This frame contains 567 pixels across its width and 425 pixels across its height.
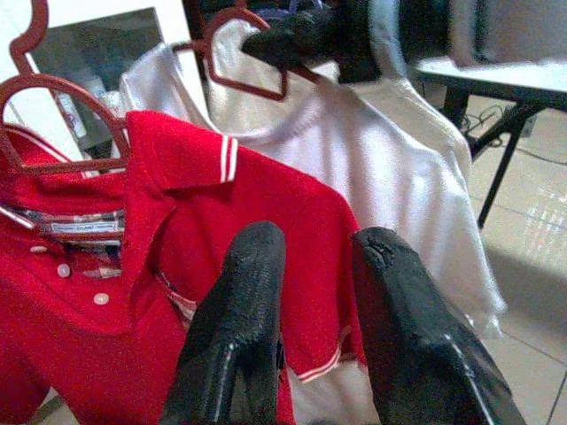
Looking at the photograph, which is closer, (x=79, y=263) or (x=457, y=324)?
(x=457, y=324)

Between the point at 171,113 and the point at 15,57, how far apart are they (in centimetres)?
11.3

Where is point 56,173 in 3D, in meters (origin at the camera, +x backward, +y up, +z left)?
(-0.256, 0.029, 0.164)

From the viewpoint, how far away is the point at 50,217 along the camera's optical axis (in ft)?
0.876

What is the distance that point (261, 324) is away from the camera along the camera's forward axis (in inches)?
2.51

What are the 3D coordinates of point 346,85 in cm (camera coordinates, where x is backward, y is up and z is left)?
(-25.5, 9.0, -4.3)

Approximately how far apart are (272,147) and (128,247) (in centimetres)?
13.6

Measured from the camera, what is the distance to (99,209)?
269mm

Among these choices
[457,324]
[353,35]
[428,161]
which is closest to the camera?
[457,324]

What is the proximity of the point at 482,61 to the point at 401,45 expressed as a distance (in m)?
0.042

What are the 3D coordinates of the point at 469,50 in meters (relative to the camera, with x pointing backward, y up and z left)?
(-0.183, 0.083, -0.094)

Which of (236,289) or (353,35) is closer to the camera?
(236,289)

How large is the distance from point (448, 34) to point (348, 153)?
0.116m

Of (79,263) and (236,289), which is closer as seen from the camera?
(236,289)

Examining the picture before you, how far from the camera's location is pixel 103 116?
22.5 centimetres

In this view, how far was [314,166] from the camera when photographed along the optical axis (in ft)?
0.970

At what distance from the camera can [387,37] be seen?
194 millimetres

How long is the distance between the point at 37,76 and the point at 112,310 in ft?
0.550

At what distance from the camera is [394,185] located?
28.4 cm

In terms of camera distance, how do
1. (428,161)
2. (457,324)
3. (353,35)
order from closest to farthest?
(457,324)
(353,35)
(428,161)

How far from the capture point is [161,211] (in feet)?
0.785

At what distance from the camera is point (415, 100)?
29.6 cm

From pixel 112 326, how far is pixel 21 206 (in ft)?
0.360
